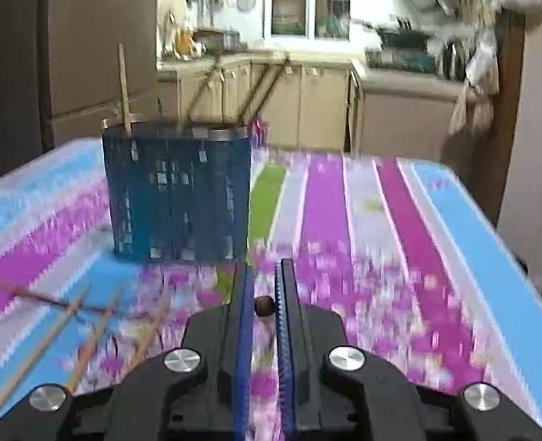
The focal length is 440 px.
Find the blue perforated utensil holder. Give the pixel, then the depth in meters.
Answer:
(178, 200), 0.413 meters

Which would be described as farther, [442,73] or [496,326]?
[442,73]

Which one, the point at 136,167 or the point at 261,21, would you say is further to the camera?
the point at 261,21

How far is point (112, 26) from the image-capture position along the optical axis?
111.0 centimetres

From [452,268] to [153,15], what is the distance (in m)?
1.302

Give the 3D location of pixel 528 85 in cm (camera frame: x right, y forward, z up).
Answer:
(94.4, 132.1, 46.3)

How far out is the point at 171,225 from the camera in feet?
1.397

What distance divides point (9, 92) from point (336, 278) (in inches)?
39.37

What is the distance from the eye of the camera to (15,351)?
0.300 m

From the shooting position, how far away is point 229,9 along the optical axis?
3.389m

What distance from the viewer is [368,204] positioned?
61.3cm

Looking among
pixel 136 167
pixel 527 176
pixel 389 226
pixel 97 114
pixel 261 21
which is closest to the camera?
pixel 136 167

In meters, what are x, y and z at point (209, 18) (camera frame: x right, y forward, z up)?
(-0.531, 3.417, 1.723)

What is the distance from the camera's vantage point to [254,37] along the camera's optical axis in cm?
348.2

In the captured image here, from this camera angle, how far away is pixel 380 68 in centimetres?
216.0

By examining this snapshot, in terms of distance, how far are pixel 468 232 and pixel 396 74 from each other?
5.480 feet

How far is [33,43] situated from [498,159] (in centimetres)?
161.4

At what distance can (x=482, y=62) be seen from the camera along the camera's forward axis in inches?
55.63
